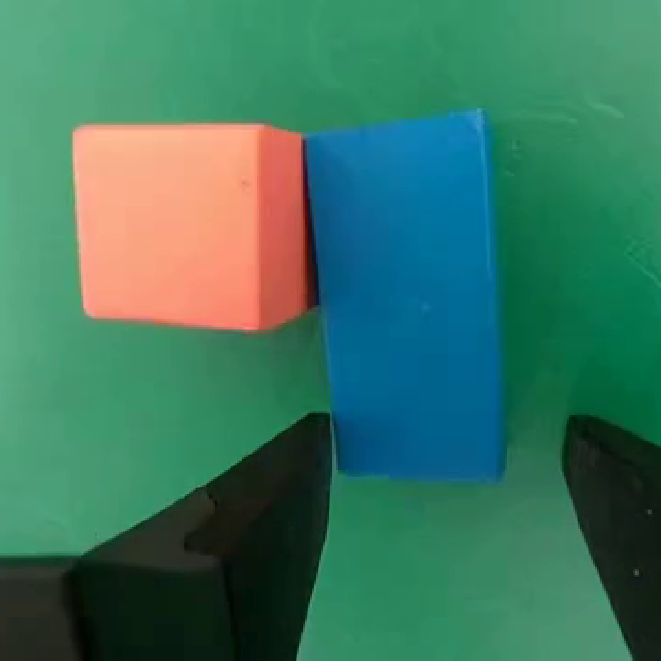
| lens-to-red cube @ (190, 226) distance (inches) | 3 |
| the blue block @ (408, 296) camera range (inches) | 4 |
